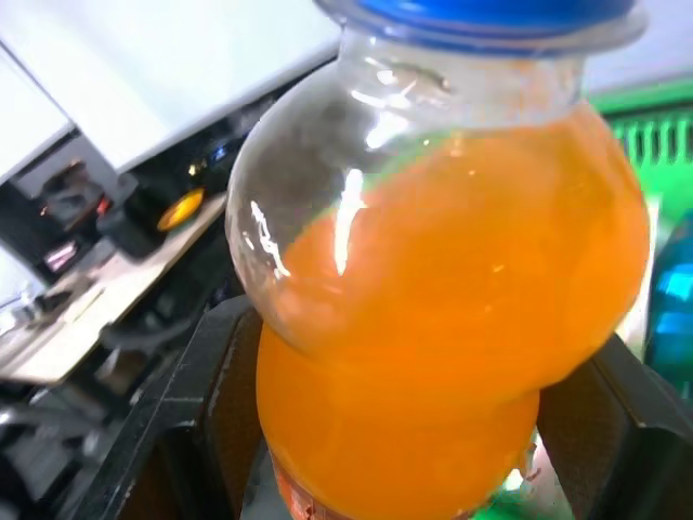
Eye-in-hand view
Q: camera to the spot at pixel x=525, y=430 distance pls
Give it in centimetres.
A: Roughly 8 centimeters.
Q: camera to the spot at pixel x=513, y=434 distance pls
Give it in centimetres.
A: Roughly 8 centimeters.
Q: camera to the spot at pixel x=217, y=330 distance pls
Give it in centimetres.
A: Roughly 7 centimeters.
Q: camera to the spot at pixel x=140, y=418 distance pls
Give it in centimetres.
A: Roughly 6 centimeters.
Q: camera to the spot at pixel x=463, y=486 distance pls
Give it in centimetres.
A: Roughly 7 centimeters.
